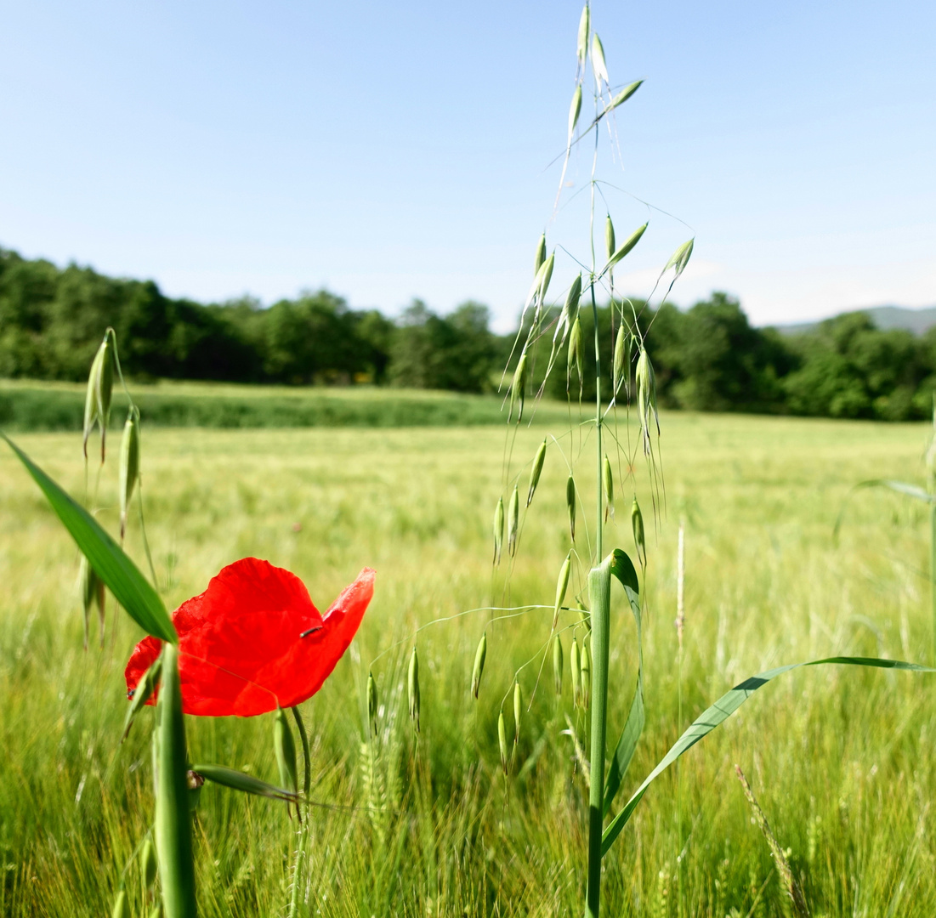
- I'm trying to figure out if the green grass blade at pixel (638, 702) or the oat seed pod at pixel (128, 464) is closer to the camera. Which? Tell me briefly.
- It's the oat seed pod.
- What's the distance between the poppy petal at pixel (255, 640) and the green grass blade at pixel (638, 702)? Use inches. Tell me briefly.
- Around 4.4 inches, point to point.
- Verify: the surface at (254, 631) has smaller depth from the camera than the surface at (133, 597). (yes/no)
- no
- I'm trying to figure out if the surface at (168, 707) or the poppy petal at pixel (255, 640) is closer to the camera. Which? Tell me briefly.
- It's the surface at (168, 707).
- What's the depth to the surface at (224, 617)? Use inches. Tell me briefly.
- Close to 10.2 inches.
